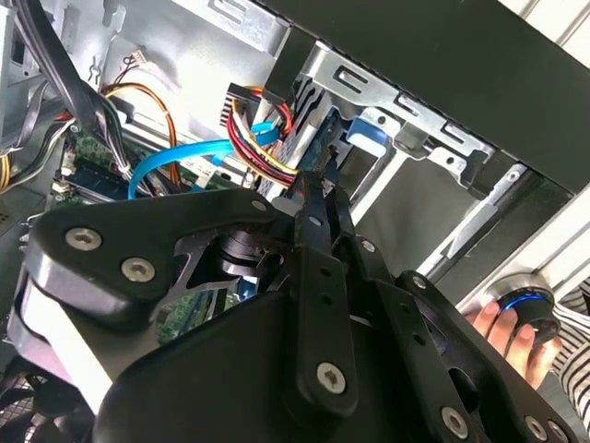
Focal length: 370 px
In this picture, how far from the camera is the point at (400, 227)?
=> Around 25.2 cm.
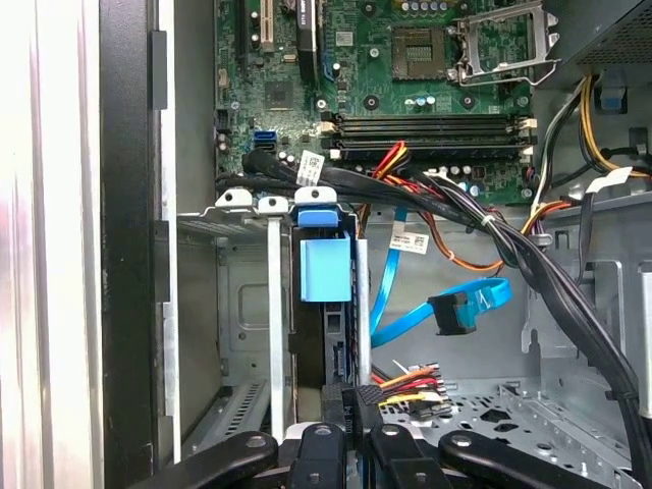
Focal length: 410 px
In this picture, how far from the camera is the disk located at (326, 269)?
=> Around 16.9 cm.
